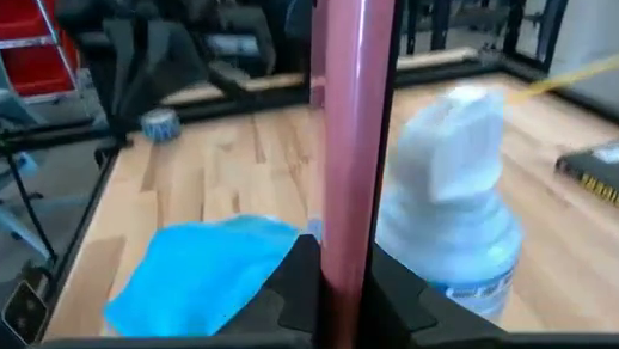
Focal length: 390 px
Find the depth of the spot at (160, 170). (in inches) 22.0 inches
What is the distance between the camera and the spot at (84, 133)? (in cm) 65.7 centimeters
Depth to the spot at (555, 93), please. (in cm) 67.2 centimeters
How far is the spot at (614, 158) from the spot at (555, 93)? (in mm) 246 millimeters
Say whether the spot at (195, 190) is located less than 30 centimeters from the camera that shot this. no
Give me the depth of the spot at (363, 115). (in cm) 6.6 centimeters
